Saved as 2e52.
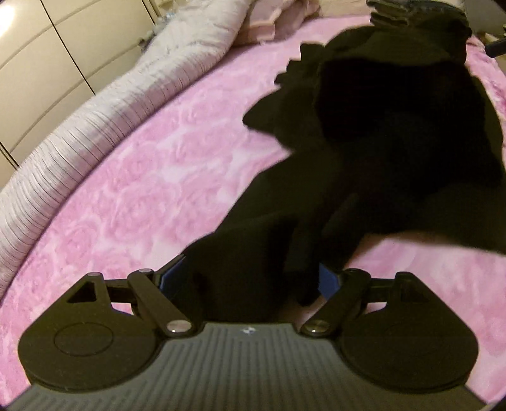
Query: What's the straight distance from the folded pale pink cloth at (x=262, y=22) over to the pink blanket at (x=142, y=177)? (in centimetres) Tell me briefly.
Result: 71.0 cm
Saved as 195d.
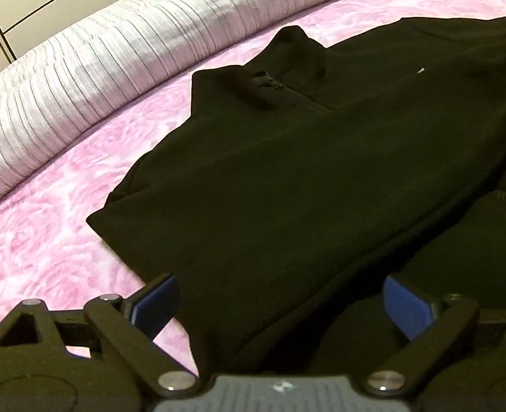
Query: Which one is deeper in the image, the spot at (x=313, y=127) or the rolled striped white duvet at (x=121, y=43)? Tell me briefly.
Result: The rolled striped white duvet at (x=121, y=43) is deeper.
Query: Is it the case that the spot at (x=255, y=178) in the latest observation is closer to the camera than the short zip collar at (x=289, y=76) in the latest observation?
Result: Yes
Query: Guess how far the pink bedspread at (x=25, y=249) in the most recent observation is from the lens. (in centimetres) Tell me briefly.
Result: It's about 37.2 cm away.
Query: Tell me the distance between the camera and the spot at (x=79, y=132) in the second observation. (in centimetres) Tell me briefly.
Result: 50.5 cm.
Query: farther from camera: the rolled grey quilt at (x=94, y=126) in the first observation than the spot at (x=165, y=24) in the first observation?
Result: No
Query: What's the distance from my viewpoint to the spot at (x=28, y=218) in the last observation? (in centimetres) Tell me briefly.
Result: Somewhere near 41.6 cm.
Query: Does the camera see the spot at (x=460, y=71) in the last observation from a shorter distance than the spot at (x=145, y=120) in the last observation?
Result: Yes
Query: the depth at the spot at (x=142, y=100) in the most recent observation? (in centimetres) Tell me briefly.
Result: Roughly 51.9 cm.
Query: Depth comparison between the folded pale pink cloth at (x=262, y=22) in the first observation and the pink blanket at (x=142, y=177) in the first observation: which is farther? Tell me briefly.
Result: My answer is the folded pale pink cloth.
